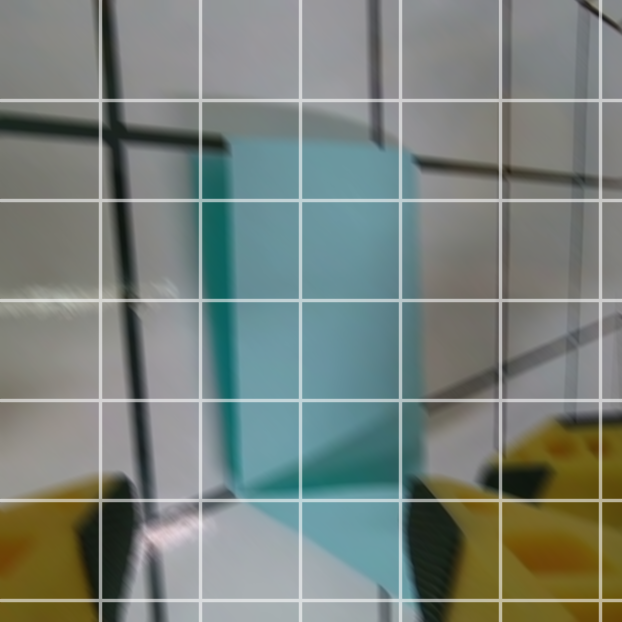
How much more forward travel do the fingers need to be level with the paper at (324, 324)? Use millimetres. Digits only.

78

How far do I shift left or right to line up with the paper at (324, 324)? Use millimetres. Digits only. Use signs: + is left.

-18

